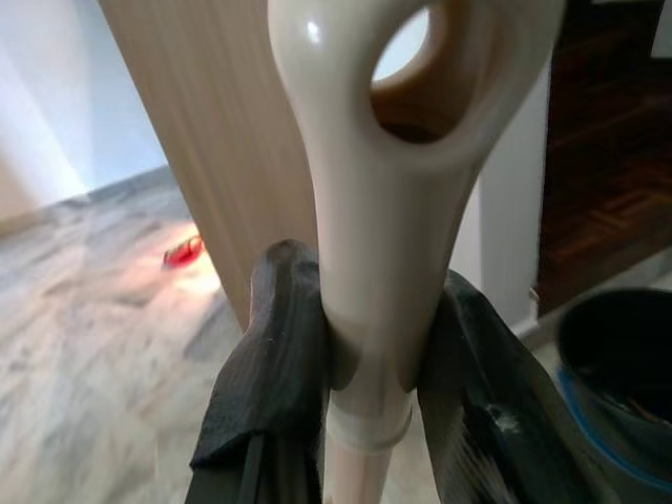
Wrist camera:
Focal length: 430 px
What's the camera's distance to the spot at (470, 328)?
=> 7.0cm
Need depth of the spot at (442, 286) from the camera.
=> 7.4cm
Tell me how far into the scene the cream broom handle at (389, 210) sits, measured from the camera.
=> 5.9cm
